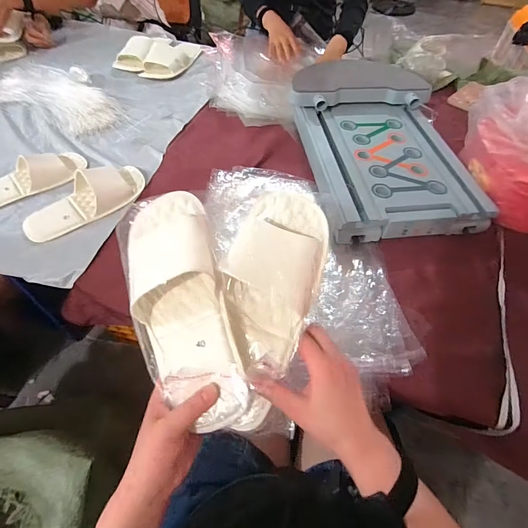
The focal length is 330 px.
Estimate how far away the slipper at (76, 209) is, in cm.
65.7
